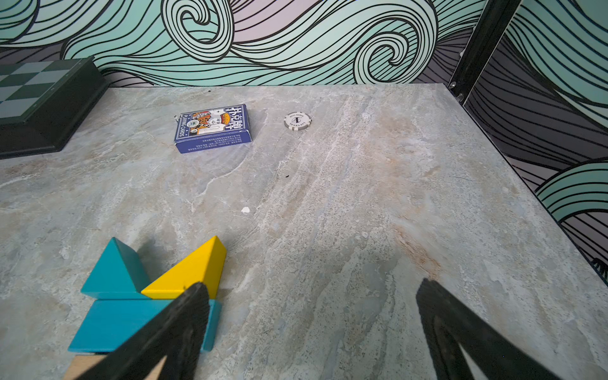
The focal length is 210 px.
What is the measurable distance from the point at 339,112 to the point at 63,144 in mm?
395

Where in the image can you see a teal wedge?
(113, 269)

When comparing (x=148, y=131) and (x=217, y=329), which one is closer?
(x=217, y=329)

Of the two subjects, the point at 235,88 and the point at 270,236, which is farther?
the point at 235,88

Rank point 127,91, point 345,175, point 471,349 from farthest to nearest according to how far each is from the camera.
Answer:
1. point 127,91
2. point 345,175
3. point 471,349

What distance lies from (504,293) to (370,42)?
38.4 centimetres

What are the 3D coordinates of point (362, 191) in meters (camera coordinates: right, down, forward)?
(0.060, 0.004, 0.245)

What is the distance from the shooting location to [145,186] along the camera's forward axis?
0.244 metres

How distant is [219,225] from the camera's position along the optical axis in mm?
214

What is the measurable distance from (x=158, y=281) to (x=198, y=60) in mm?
371

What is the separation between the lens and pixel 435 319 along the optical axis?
0.276 ft

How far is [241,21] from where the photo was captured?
35.0cm

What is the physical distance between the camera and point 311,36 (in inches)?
14.57

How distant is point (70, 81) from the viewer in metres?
0.338

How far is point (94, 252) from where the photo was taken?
19.4 cm

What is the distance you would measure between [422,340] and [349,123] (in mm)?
267

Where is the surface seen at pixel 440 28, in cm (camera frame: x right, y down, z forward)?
(22.2, -25.1, 36.2)

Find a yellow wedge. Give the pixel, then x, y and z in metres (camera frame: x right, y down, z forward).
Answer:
(193,269), at (-0.087, 0.058, 0.160)

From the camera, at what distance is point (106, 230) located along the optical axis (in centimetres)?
20.9
